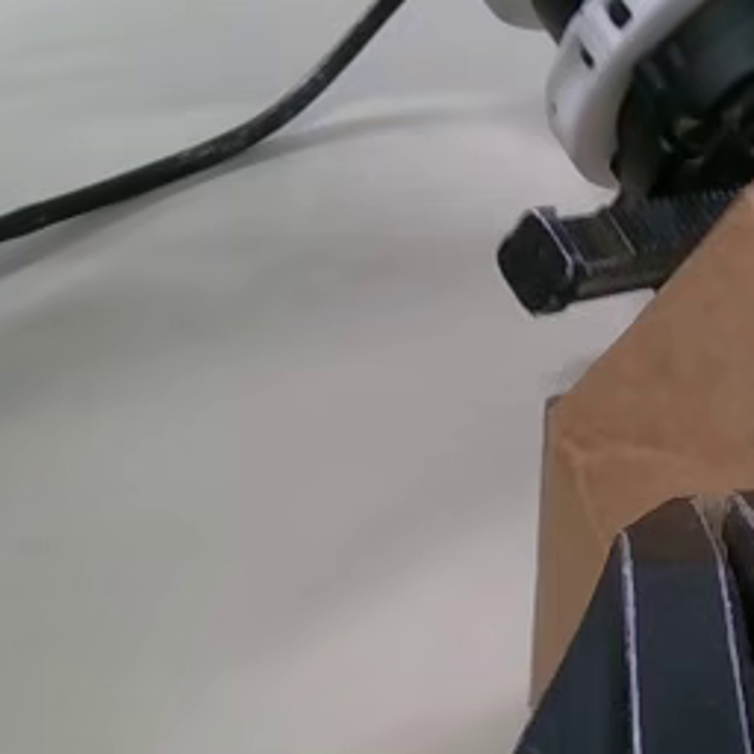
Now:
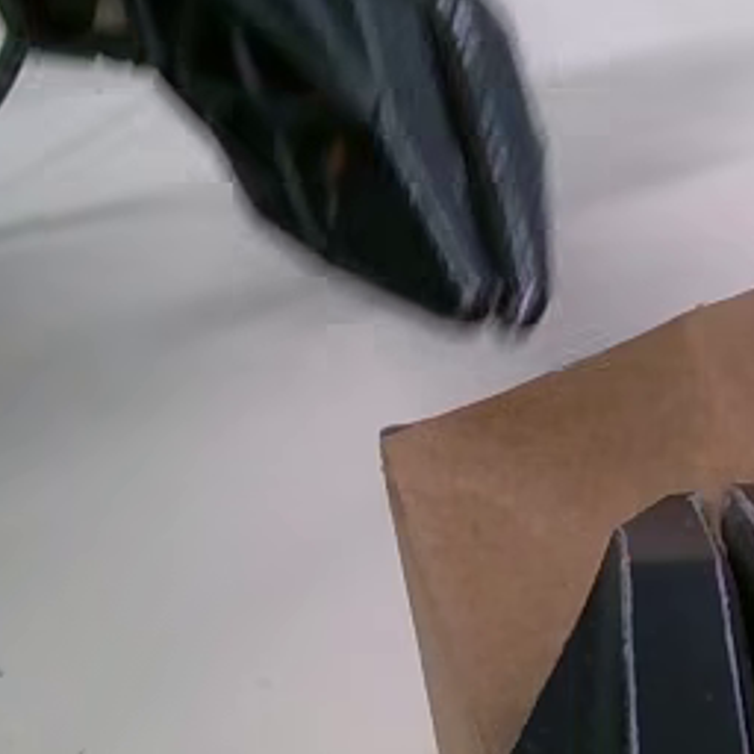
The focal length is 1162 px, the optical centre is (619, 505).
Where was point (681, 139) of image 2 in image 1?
out of view
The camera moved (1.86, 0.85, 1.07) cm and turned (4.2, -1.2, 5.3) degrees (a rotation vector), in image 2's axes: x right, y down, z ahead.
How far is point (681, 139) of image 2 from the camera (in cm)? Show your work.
Same point in image 1: out of view, so can't triangulate
Estimated depth ≈ 25.1 cm
